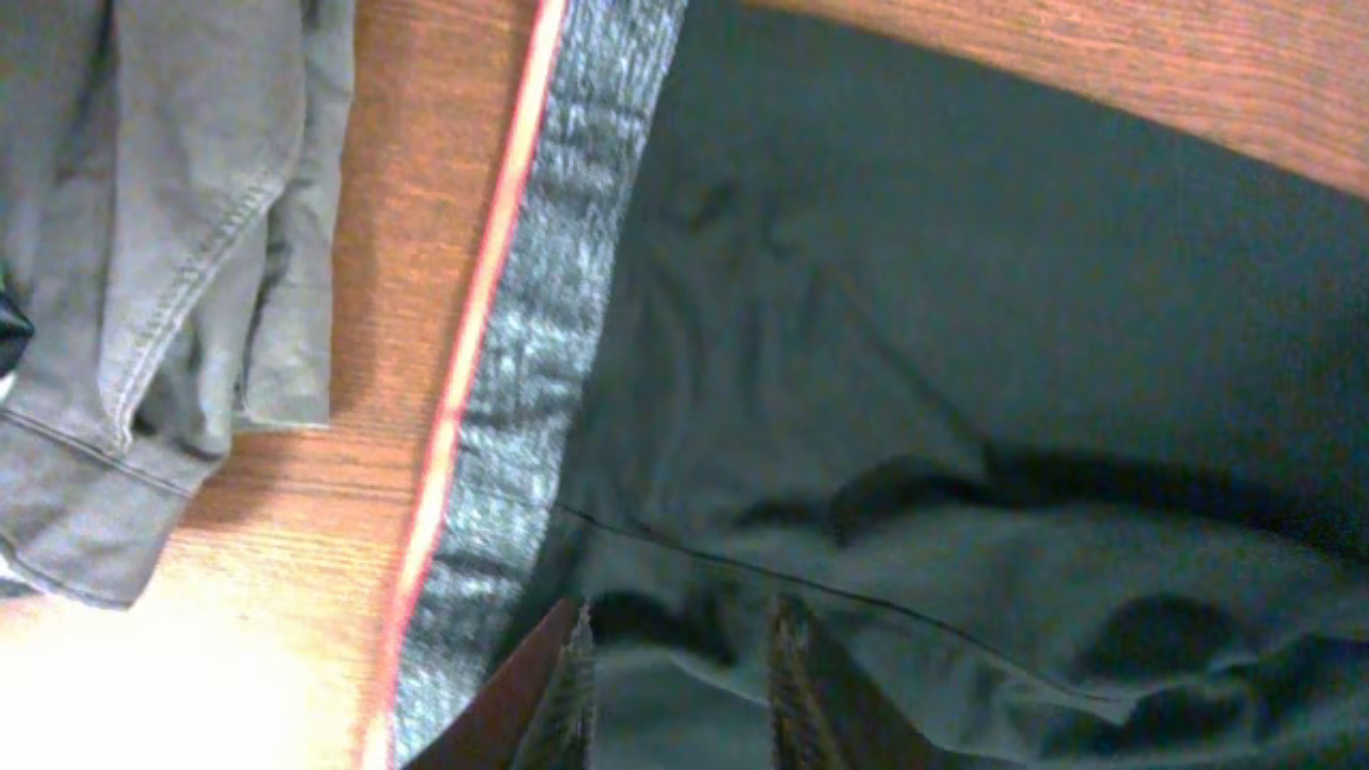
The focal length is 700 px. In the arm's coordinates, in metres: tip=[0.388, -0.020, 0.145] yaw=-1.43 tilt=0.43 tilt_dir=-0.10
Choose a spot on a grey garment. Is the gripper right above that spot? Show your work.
Grey garment: pixel (174, 99)
Where the gripper would land: (637, 464)
Error right in the picture ≈ -0.127 m
Error up in the picture ≈ 0.106 m
Picture right, in the arm's axes = (cos(yaw), sin(yaw)) = (cos(-1.43), sin(-1.43)) = (0.140, -0.990)
Picture up, in the arm's axes = (-sin(yaw), cos(yaw)) = (0.990, 0.140)
Move = error right × picture right + error up × picture up = -0.127 × (0.140, -0.990) + 0.106 × (0.990, 0.140) = (0.087, 0.141) m
New position = tip + move = (0.388, -0.020) + (0.087, 0.141) = (0.475, 0.121) m
Distance to move = √(0.087² + 0.141²) = 0.166 m
Lined up (within 0.02 m)? 0.166 ≥ 0.02, so no
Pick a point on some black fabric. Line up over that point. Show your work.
Black fabric: pixel (976, 396)
Where the gripper would land: (637, 464)
Error right in the picture ≈ 0.129 m
Error up in the picture ≈ 0.024 m
Picture right, in the arm's axes = (cos(yaw), sin(yaw)) = (cos(-1.43), sin(-1.43)) = (0.140, -0.990)
Picture up, in the arm's axes = (-sin(yaw), cos(yaw)) = (0.990, 0.140)
Move = error right × picture right + error up × picture up = 0.129 × (0.140, -0.990) + 0.024 × (0.990, 0.140) = (0.042, -0.124) m
New position = tip + move = (0.388, -0.020) + (0.042, -0.124) = (0.430, -0.144) m
Distance to move = √(0.042² + (-0.124)²) = 0.131 m
Lined up to begin with (within 0.02 m)? 0.131 ≥ 0.02, so no
